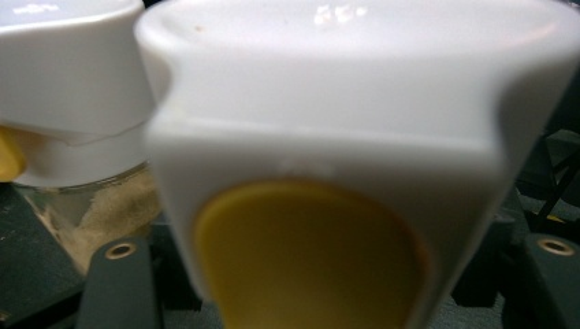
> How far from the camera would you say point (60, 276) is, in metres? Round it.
0.35 metres
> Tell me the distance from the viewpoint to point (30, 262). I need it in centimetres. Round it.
36 centimetres
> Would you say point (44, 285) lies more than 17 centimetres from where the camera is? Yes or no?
yes
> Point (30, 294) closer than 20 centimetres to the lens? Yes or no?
no
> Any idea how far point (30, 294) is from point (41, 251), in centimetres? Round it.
6 centimetres
